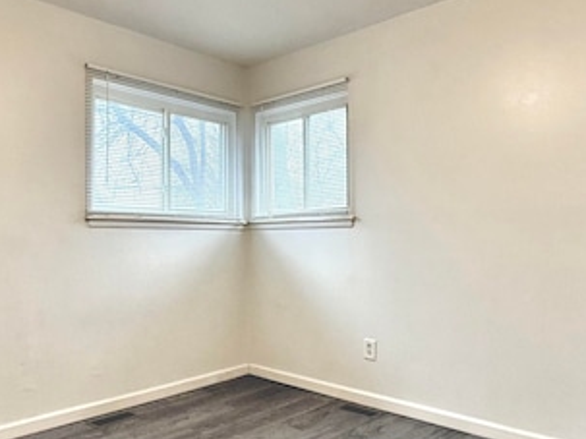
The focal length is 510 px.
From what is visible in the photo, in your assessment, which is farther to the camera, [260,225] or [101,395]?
[260,225]

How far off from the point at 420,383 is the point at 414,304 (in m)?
0.46

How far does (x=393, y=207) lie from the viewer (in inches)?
121

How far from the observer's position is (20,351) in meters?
2.61

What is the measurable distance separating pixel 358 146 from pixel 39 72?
1895mm

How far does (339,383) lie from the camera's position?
328 centimetres

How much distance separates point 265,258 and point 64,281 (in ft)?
4.76

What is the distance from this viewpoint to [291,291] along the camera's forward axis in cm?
359

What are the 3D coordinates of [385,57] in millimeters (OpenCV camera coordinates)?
(550, -965, 3165)

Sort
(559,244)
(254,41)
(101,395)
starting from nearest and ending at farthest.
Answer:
1. (559,244)
2. (101,395)
3. (254,41)

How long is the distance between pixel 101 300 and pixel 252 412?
3.73 feet

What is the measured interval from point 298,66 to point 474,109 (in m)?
1.34

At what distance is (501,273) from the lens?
264cm

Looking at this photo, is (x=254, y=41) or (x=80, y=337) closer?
(x=80, y=337)

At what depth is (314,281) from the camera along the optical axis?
3456 millimetres

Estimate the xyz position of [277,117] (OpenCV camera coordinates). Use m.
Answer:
(-0.13, -0.74, 3.80)

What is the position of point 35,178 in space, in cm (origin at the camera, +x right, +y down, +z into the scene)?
(-142, -21, 274)

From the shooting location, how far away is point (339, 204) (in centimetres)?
335

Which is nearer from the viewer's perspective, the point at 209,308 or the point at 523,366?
the point at 523,366

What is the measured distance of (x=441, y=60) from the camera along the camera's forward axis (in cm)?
293

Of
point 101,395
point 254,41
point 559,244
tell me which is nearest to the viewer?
point 559,244

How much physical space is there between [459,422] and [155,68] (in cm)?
284

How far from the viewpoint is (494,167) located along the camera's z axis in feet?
8.87
